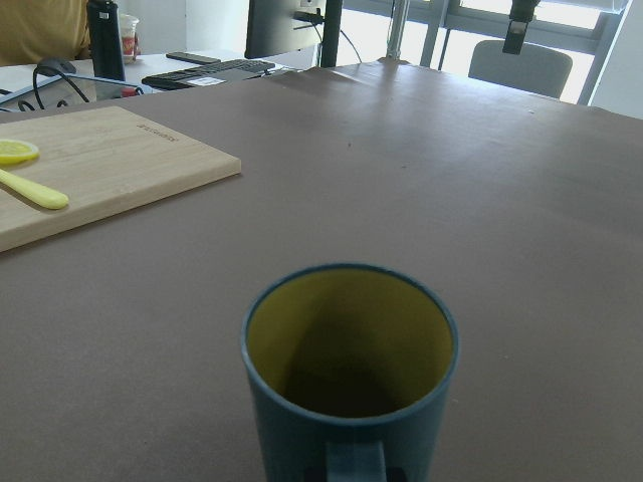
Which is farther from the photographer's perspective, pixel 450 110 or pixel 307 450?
pixel 450 110

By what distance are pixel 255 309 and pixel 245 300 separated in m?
0.173

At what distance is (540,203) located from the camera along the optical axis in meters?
0.572

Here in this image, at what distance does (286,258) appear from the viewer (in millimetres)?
396

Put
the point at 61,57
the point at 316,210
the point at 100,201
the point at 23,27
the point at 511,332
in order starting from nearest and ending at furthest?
the point at 511,332
the point at 100,201
the point at 316,210
the point at 23,27
the point at 61,57

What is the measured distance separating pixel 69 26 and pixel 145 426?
1.545m

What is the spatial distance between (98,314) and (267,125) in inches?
18.16

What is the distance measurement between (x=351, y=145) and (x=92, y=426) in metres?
0.518

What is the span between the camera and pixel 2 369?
262 mm

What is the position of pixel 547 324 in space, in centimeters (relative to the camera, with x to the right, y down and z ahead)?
(17.4, 6.3, 36.1)

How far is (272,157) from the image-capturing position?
0.595m

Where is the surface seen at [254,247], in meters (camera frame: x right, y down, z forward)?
(-0.058, 0.003, 0.404)

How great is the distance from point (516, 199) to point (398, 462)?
1.619 ft

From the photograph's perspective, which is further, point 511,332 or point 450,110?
point 450,110

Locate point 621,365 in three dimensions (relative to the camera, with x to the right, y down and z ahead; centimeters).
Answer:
(21.3, 8.6, 33.1)

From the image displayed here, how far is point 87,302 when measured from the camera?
31.7 cm

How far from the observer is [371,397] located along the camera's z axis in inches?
8.48

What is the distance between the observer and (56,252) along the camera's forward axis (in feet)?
1.188

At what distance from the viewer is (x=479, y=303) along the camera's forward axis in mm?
373

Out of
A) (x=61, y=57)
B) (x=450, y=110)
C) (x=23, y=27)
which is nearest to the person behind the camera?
(x=450, y=110)

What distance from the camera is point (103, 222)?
40.8 centimetres

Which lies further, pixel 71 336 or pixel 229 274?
pixel 229 274

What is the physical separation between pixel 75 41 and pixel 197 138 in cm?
114.1
